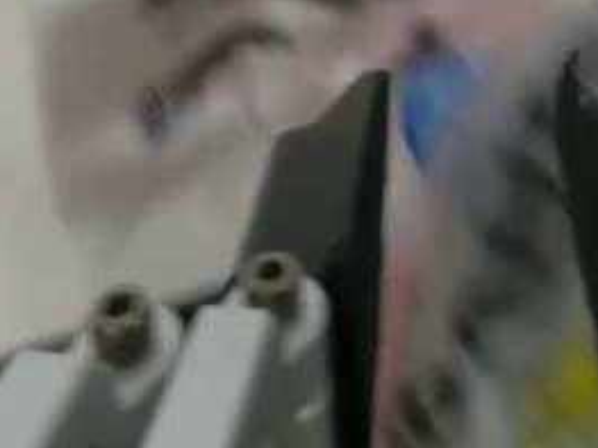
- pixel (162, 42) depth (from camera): 41 cm
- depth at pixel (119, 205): 44 cm
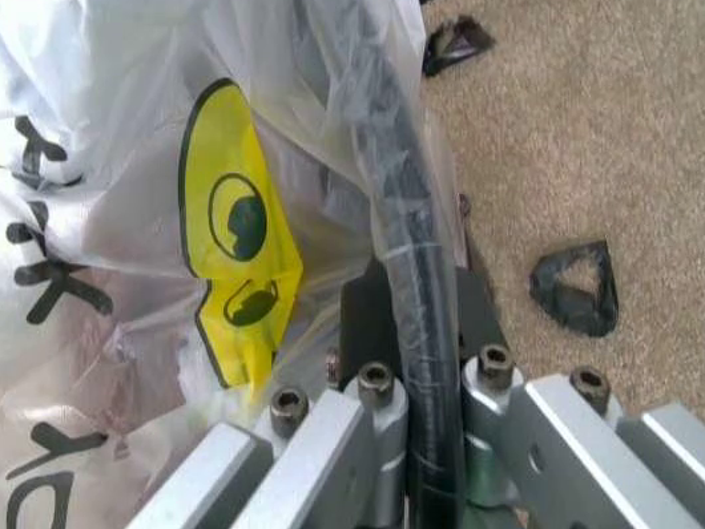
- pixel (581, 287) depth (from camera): 35 cm
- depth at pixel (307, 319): 15 cm
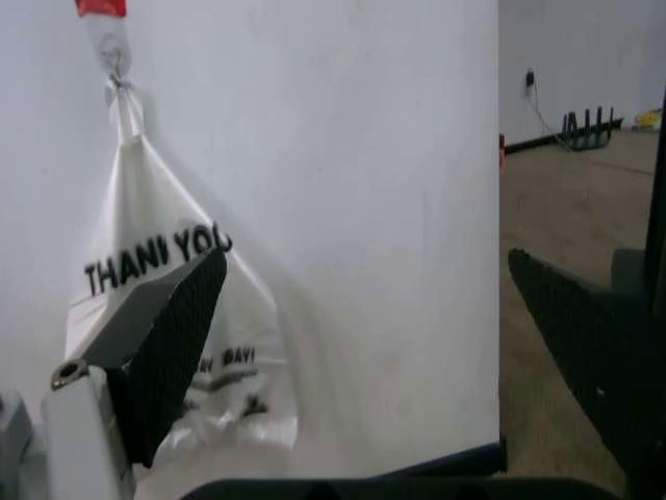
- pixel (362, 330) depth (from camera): 55 cm
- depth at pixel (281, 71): 45 cm
